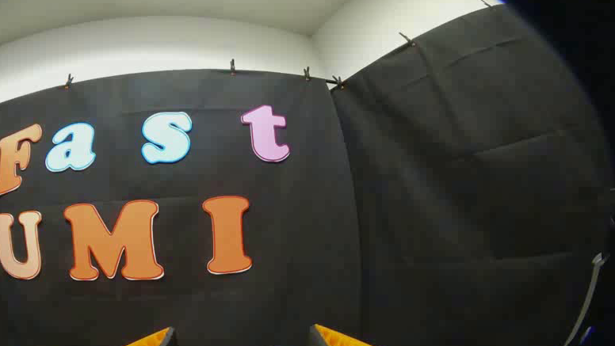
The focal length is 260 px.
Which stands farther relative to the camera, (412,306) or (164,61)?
(164,61)

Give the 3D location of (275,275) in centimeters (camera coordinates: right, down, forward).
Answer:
(-10.3, 41.1, 84.7)

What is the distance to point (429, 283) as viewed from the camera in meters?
0.753

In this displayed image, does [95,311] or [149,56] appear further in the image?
[149,56]

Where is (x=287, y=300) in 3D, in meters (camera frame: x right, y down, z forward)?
(-0.054, 0.520, 0.829)

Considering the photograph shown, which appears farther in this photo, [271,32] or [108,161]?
[271,32]

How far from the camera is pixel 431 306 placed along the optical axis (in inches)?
28.12

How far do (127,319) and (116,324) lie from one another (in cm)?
5.4

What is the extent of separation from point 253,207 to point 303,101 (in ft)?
2.079

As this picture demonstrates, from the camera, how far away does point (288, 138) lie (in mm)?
1079

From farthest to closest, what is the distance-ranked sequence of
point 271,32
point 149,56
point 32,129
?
point 271,32
point 149,56
point 32,129

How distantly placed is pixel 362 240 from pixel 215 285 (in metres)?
0.620

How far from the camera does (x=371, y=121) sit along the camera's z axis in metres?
1.117

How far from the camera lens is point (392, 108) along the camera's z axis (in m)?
1.015

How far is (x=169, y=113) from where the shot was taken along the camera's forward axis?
90.8 cm

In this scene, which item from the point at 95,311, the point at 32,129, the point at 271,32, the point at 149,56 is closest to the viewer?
the point at 95,311

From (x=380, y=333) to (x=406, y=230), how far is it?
1.574 feet

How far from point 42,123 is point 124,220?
2.270ft

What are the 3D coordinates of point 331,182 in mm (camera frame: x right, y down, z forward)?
(101, 42, 1081)

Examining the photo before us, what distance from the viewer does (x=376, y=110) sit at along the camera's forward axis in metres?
1.096

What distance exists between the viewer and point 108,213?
26.65 inches

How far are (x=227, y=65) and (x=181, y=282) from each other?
131.3 cm

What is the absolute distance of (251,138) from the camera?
1.011 meters
